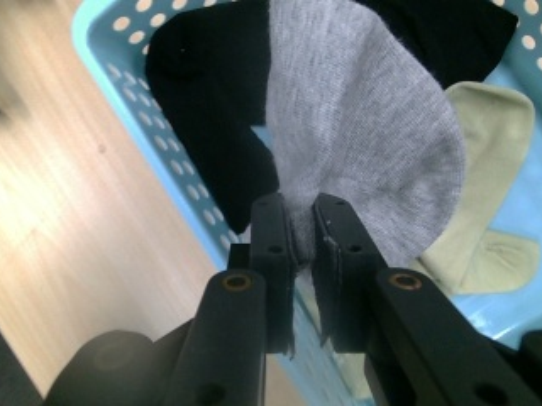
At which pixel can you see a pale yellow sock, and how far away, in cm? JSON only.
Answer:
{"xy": [490, 161], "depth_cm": 22.6}

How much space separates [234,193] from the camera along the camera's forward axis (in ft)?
0.73

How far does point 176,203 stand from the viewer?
170mm

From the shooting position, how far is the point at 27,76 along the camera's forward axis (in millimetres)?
265

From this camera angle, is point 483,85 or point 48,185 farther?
point 48,185

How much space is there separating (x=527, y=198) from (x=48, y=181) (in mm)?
326

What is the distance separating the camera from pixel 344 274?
0.251 ft

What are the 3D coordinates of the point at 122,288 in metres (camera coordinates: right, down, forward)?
(-0.108, 0.062, 0.266)

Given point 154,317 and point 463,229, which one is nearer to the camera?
point 463,229

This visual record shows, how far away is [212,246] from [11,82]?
22.1 centimetres

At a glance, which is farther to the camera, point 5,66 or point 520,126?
point 5,66

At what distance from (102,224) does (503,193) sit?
0.27 meters

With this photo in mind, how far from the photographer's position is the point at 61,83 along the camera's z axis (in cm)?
26.2

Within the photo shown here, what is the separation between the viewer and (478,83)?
0.714 feet

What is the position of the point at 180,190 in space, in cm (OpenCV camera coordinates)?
(-4.2, -0.6, 17.2)

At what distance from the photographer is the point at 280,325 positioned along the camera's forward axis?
0.260 feet

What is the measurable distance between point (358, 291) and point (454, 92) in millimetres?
190

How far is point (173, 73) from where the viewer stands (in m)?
0.21

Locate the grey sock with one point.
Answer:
(365, 142)
